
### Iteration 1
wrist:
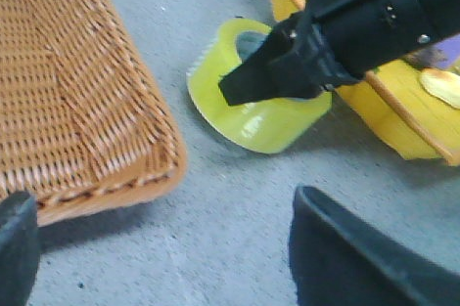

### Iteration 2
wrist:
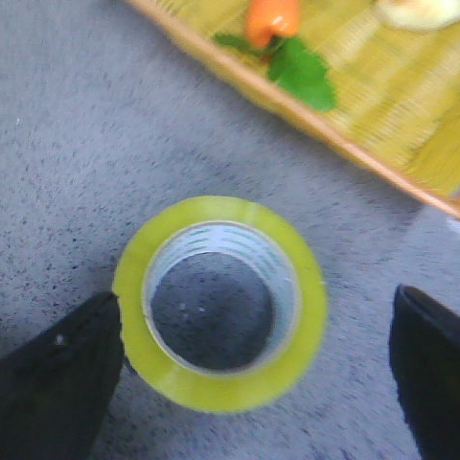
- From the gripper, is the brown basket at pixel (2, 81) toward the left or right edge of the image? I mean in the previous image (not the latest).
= left
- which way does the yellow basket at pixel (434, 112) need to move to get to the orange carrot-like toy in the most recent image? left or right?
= left
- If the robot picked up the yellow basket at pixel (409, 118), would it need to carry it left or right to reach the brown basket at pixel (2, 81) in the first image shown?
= left
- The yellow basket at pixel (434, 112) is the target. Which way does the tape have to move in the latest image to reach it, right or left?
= right
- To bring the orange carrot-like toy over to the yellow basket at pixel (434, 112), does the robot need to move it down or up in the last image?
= down
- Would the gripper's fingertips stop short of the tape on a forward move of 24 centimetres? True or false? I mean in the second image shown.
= False.
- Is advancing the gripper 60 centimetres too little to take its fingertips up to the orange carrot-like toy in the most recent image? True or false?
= False.
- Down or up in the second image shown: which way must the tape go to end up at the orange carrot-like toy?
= up
